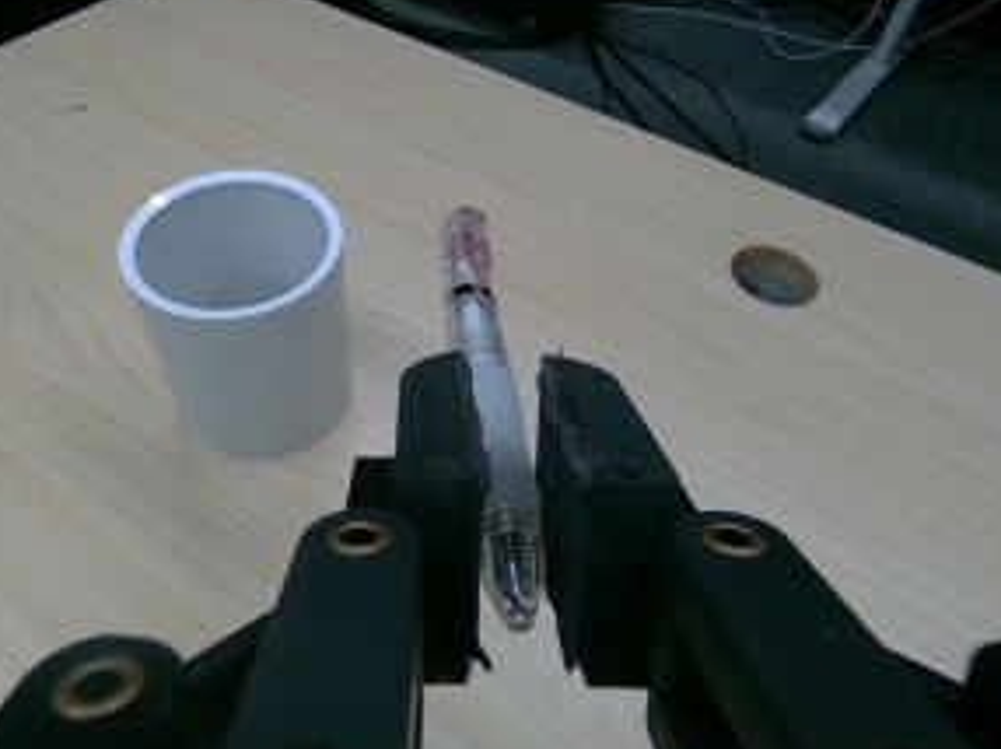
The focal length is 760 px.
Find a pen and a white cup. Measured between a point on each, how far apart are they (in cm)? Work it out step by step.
Pen: pixel (512, 561), depth ≈ 9.1 cm
White cup: pixel (232, 236), depth ≈ 34.1 cm
Difference across the image ≈ 12.9 cm
Depth difference = 34.1 − 9.1 = 25.0 cm
Straight-line distance = √(difference across the image² + depth difference²) = √(12.9² + 25.0²) = 28.1 cm
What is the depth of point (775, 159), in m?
1.595
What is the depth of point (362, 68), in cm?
55.8
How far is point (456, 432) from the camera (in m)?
0.085
